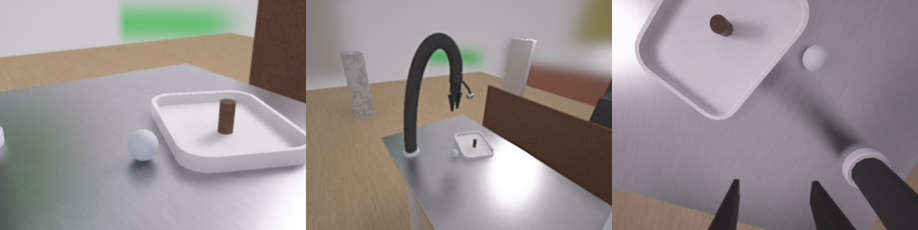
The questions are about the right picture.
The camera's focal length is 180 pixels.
**If I'm looking through this camera, how far away is the cylinder at (721, 25)?
A: 26.1 cm
B: 12.5 cm**
A

**Who's farther from the camera here, the tray at (714, 57) or the spot at (721, 158)?
A: the spot at (721, 158)
B: the tray at (714, 57)**
A

**How far away from the viewer does the spot at (695, 100) sit?
A: 34.3 cm
B: 71.8 cm**
A

**ok so the spot at (696, 81) and the ball at (816, 58), which one is further away from the camera in this shot
A: the spot at (696, 81)
B: the ball at (816, 58)**
A

**How far is the spot at (850, 28) from where the picture was taken?
A: 31.4 cm
B: 53.9 cm**
A

